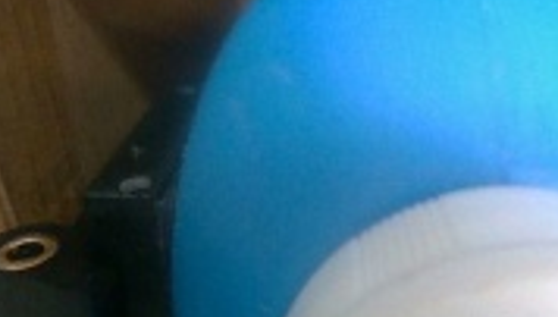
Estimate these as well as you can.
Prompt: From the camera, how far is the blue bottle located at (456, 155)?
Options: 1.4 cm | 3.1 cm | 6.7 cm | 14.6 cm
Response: 6.7 cm

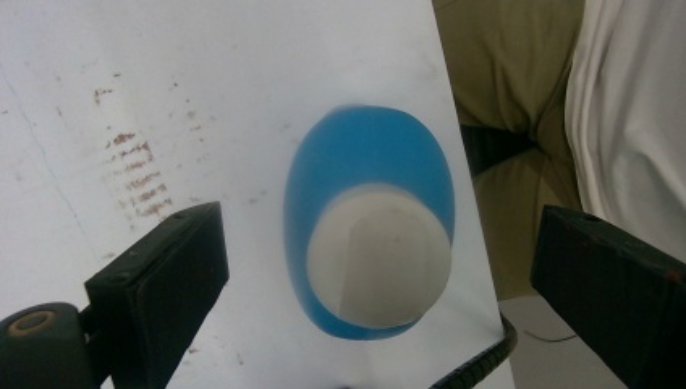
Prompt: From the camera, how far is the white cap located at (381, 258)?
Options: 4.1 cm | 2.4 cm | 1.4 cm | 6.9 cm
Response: 6.9 cm

